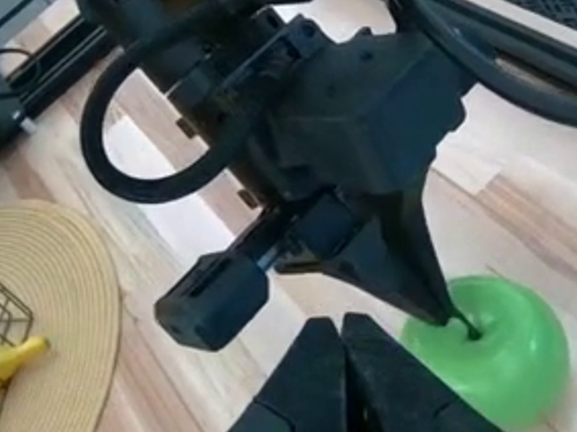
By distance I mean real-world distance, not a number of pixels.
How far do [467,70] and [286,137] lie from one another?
0.221 ft

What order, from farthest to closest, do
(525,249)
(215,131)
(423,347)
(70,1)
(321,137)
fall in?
(70,1), (525,249), (423,347), (215,131), (321,137)

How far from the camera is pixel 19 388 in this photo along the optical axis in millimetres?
495

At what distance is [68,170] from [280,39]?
1.402ft

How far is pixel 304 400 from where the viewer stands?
0.07 metres

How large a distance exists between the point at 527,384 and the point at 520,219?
0.13 m

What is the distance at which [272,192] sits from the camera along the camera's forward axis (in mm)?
266

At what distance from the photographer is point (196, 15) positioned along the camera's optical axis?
8.68 inches

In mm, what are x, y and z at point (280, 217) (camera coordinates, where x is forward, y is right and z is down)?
(266, -4, 1)

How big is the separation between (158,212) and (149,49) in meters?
0.31

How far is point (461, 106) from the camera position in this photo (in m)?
0.23

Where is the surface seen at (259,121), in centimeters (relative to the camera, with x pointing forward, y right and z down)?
(24.9, -1.1, -3.5)

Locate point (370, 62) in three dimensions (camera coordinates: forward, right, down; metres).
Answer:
(0.230, 0.028, -0.053)

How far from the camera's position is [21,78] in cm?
71.9

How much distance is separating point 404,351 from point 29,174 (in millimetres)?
624

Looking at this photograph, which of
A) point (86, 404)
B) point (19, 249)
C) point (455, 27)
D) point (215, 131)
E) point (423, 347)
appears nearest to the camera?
point (215, 131)

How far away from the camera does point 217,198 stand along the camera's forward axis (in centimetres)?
52.4

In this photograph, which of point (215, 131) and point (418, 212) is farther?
point (418, 212)

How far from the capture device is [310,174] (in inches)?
10.01

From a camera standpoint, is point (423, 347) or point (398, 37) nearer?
point (398, 37)

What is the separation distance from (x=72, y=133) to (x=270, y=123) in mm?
459

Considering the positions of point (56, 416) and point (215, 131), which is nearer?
point (215, 131)

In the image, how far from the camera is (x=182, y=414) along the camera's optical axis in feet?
1.41
